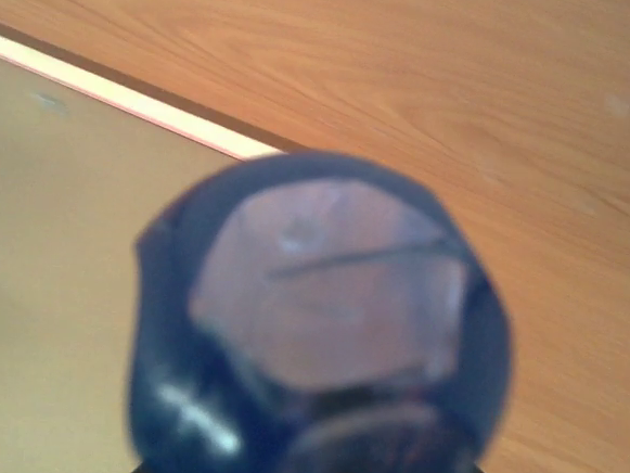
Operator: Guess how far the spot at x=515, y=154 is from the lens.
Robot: about 306mm
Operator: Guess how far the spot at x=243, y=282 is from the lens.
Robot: about 300mm
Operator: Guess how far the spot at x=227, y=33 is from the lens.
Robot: about 345mm
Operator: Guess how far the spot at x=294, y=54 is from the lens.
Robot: about 336mm
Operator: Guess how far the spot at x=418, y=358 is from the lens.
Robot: about 280mm
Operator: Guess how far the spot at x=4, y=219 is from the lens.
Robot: about 327mm
